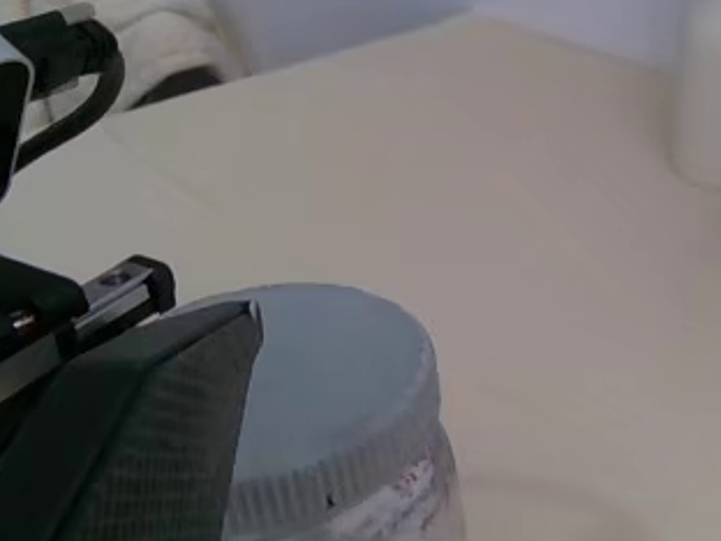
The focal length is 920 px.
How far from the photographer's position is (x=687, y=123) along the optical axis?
558 millimetres

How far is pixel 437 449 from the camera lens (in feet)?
0.474

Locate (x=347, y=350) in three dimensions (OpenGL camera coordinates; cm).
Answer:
(-0.2, -1.3, -15.1)

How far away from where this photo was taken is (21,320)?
173 mm

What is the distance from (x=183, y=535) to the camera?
0.083 metres

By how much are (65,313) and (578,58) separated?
66.2 centimetres

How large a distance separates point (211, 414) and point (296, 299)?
2.91 inches

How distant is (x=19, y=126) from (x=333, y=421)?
0.274 ft

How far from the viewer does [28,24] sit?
0.185m

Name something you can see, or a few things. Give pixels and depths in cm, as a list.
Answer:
- lid [324,387]: 14.5 cm

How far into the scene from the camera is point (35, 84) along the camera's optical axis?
0.185 m

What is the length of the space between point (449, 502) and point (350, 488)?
1.00 inches

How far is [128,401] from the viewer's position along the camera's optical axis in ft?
0.244

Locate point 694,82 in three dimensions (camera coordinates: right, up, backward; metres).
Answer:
(0.206, 0.117, -0.546)

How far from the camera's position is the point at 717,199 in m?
0.538
